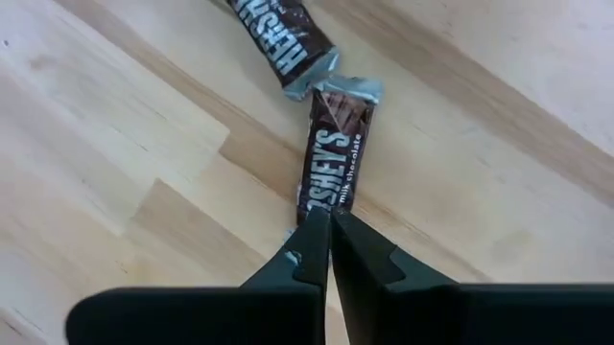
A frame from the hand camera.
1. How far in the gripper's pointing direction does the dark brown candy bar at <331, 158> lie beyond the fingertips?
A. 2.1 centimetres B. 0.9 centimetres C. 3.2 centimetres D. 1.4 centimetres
C.
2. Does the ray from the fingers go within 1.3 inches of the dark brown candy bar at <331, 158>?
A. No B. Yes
B.
